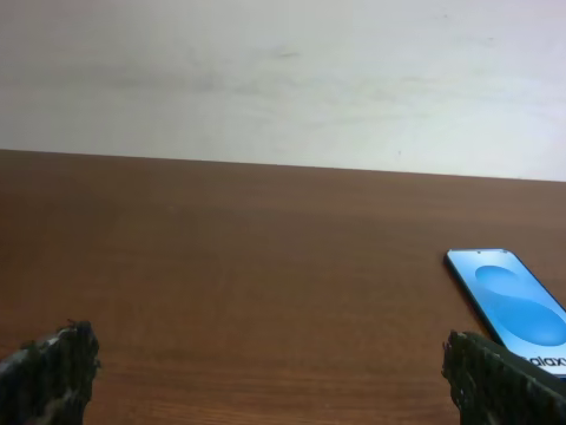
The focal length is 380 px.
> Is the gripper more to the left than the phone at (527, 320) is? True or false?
true
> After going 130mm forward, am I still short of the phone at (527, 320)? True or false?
true
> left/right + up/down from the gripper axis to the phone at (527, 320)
right: 217mm and down: 156mm
